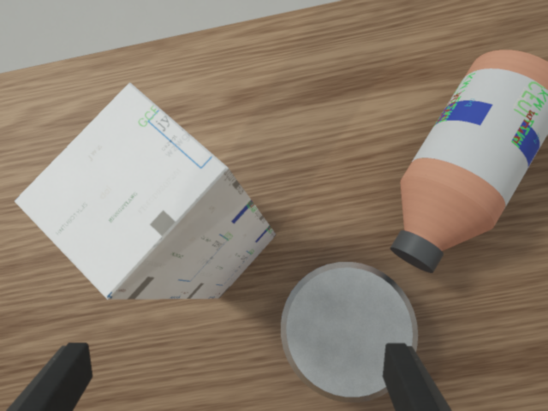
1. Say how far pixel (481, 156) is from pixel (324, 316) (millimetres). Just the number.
134
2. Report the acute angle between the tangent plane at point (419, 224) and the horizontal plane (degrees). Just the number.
44
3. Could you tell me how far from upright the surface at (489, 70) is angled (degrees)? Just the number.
48
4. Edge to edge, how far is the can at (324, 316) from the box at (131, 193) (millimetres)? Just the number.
37
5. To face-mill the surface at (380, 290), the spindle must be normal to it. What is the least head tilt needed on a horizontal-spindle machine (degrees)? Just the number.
90
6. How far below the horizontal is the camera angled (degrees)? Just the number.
76
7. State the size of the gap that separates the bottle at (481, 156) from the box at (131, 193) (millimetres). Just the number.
78
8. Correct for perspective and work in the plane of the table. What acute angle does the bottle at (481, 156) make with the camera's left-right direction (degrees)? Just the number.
57
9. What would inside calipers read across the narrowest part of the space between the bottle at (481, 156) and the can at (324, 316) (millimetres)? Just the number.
16
